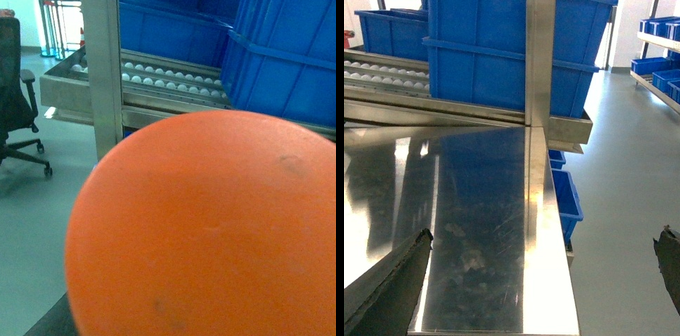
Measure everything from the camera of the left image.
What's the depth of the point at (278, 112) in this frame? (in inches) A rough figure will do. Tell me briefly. Seen from the camera, the point at (278, 112) lies at a depth of 29in.
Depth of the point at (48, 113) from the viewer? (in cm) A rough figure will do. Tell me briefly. Measured from the camera, the point at (48, 113) is 71cm away.
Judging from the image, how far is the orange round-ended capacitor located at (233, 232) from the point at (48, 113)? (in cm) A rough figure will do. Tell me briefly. distance from the orange round-ended capacitor located at (233, 232) to the point at (48, 113) is roughly 74cm
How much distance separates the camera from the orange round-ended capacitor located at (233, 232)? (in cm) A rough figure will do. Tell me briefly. Measured from the camera, the orange round-ended capacitor located at (233, 232) is 6cm away.
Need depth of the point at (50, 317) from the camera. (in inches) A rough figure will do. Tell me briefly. The distance from the camera to the point at (50, 317) is 3in.
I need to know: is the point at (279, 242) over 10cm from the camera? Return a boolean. false
